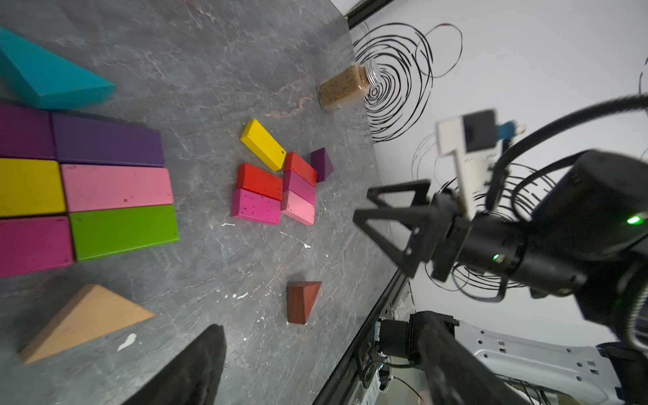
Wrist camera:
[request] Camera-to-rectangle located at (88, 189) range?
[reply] roughly 15 cm
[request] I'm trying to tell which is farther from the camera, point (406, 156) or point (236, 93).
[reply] point (406, 156)
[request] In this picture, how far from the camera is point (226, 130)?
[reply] roughly 26 cm
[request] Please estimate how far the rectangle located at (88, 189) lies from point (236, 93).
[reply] roughly 19 cm
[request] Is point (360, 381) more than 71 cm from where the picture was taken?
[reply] nope
